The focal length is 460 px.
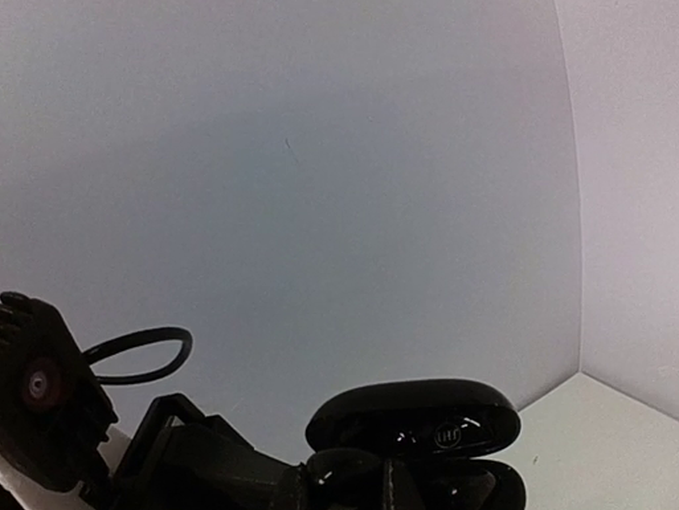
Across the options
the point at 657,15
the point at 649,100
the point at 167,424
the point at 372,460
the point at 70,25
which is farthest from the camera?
the point at 649,100

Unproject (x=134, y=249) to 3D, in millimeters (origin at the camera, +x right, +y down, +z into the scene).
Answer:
(-181, -5, 375)

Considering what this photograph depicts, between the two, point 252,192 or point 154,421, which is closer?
point 154,421

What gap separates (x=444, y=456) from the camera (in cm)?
10.9

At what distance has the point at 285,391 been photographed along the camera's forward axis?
0.461 metres

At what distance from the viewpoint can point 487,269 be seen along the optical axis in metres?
0.542

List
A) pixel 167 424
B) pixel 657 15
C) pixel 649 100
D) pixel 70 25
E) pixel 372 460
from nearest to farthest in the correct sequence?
pixel 372 460
pixel 167 424
pixel 70 25
pixel 657 15
pixel 649 100

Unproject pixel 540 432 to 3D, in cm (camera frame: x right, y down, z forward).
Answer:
(28.4, 25.2, 57.0)

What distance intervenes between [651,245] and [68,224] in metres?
0.664

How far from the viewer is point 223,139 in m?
0.388

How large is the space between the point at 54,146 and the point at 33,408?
312 millimetres

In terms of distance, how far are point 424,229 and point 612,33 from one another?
0.352m

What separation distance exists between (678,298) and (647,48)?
1.051ft

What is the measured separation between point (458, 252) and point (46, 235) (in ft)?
1.414

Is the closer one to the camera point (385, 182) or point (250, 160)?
point (250, 160)

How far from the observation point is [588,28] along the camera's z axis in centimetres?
47.8

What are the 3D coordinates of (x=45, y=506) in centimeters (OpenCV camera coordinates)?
(-9.6, 8.1, 11.1)

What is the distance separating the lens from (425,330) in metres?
0.521

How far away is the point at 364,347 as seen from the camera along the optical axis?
49.1 centimetres

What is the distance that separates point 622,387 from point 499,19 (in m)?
0.572

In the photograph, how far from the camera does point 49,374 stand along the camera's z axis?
0.103 metres

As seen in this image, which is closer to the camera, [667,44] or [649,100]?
[667,44]

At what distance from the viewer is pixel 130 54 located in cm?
33.8
